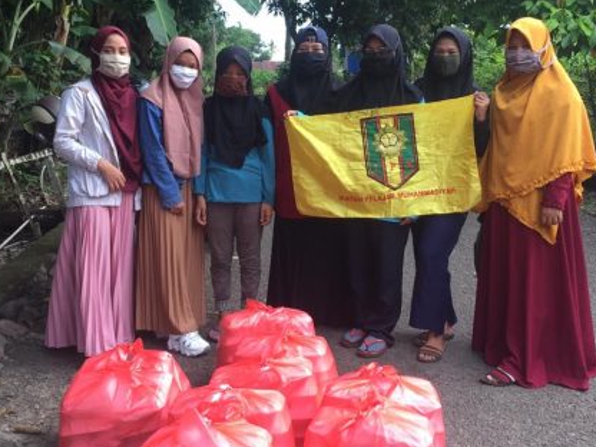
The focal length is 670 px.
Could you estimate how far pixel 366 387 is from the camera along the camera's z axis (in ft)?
7.79

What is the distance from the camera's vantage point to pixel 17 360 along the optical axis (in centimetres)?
350

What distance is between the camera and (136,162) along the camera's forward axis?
3.40 m

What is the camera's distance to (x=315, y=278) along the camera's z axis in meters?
3.98

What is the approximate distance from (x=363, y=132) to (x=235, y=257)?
2.41m

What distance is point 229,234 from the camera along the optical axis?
3.79 m

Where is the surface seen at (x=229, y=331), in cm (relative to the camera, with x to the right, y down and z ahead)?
(-30, 47, 297)

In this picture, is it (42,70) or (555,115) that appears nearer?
(555,115)

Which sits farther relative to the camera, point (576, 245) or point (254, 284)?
point (254, 284)

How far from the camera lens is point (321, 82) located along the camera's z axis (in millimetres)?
3761

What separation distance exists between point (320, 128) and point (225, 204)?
2.20ft

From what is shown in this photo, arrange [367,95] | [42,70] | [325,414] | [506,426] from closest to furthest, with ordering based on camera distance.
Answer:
[325,414]
[506,426]
[367,95]
[42,70]

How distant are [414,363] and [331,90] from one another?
1.53m

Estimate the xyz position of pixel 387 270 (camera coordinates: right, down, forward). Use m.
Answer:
(0.48, 0.25, 3.63)

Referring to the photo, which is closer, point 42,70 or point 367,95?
point 367,95

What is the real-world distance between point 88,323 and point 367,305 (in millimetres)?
1490

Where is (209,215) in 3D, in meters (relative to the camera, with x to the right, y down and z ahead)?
(-0.50, -0.05, 3.74)

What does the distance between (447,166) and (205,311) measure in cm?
162

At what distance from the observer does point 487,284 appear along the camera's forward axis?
352cm

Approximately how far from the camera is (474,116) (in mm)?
3390

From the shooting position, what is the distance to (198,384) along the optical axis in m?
3.33

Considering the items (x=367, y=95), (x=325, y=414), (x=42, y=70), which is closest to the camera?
(x=325, y=414)

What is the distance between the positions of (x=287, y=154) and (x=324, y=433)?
1.89 meters
